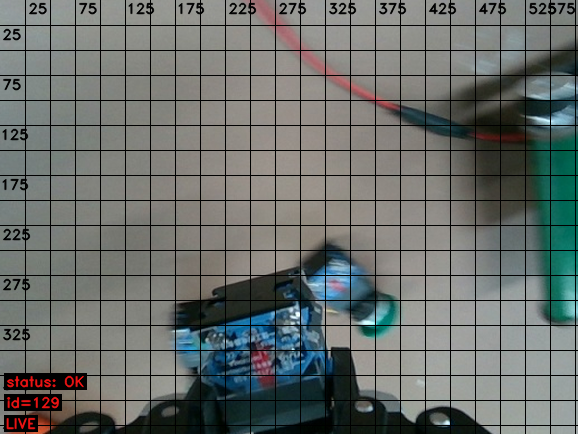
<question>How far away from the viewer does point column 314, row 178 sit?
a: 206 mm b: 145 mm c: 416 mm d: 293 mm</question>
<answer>d</answer>
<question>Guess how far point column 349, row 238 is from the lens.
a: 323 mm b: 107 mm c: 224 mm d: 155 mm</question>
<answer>a</answer>
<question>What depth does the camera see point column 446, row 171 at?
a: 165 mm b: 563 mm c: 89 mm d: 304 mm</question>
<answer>d</answer>
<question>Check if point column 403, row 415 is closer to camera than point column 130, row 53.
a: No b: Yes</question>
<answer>b</answer>
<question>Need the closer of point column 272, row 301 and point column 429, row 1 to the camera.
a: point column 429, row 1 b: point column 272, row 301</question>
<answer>b</answer>
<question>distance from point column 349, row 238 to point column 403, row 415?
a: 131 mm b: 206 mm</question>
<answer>b</answer>
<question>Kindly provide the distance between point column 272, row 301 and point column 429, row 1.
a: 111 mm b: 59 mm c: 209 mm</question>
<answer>c</answer>
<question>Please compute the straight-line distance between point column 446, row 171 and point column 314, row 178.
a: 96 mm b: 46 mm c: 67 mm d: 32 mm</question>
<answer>a</answer>
